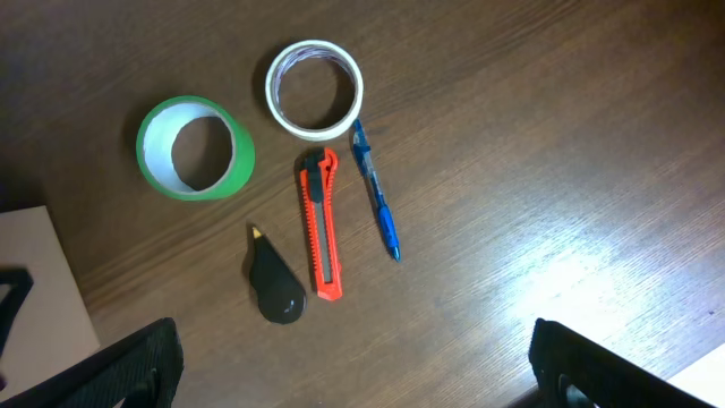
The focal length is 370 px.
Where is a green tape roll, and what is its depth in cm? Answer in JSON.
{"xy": [182, 109], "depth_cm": 32.7}
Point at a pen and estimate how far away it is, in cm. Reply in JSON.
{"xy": [360, 147], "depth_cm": 36.1}
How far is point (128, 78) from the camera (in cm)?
36.0
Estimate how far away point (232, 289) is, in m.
0.37
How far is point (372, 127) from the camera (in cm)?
36.8
